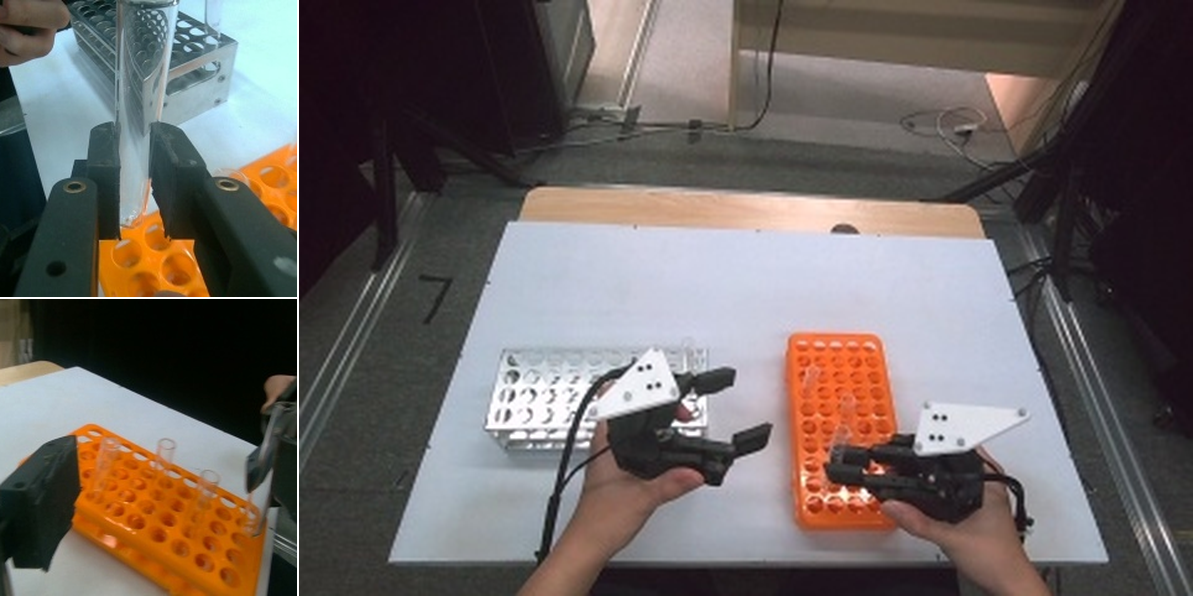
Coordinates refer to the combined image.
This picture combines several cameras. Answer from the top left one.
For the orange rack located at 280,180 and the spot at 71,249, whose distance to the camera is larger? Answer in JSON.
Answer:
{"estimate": "orange rack located at 280,180"}
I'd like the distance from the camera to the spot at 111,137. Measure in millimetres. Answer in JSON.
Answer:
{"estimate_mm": 92}
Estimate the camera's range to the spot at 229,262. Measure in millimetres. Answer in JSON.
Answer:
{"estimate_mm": 64}
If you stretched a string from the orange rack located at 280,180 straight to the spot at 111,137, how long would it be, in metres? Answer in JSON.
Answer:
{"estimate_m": 0.150}
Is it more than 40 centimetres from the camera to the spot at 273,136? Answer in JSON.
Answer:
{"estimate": false}
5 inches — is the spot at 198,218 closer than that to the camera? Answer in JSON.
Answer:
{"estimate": true}
